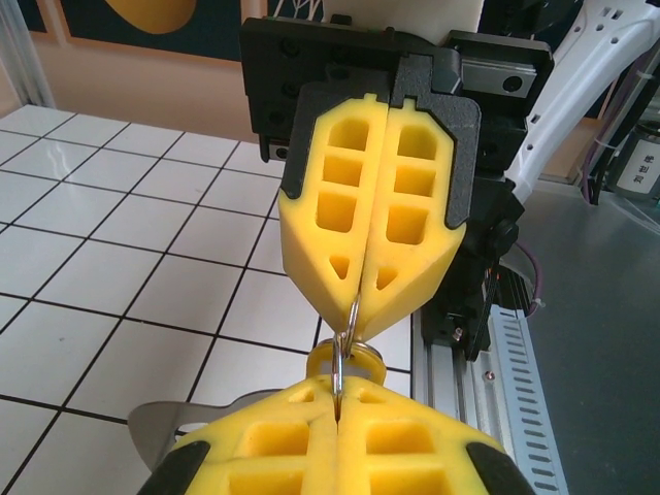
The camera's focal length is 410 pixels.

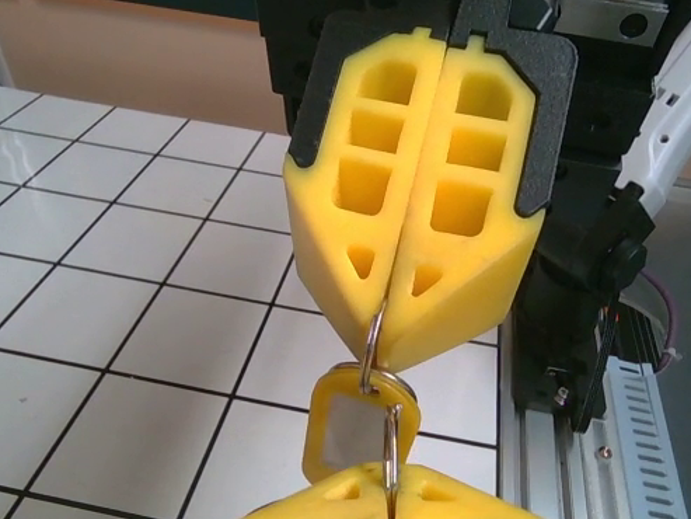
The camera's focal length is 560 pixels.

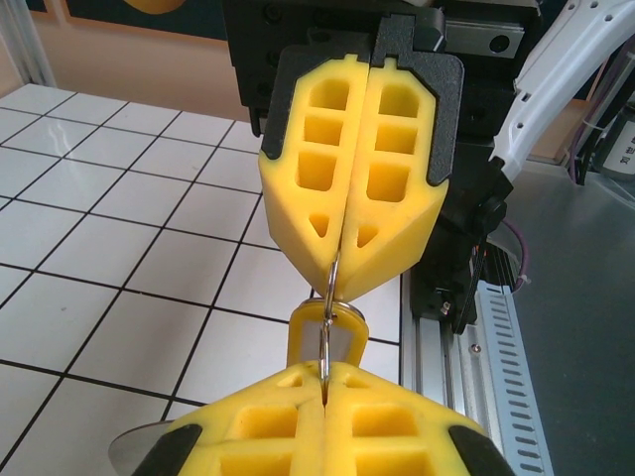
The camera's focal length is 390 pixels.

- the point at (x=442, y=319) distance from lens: 43 cm.
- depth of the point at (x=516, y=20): 13 cm.
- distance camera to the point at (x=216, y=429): 6 cm.
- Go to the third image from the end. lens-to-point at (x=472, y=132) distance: 11 cm.
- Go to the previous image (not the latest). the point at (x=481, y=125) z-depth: 11 cm.
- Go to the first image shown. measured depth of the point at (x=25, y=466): 31 cm.
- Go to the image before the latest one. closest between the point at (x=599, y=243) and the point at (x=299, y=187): The point at (x=299, y=187).
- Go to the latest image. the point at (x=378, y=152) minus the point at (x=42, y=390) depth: -23 cm.
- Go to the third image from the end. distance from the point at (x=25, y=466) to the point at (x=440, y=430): 37 cm.
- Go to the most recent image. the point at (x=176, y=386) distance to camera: 35 cm.
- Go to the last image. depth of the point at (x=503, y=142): 37 cm.
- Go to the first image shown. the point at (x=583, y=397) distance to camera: 40 cm.
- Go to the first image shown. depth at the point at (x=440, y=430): 7 cm.
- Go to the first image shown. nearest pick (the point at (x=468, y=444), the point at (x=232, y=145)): The point at (x=468, y=444).
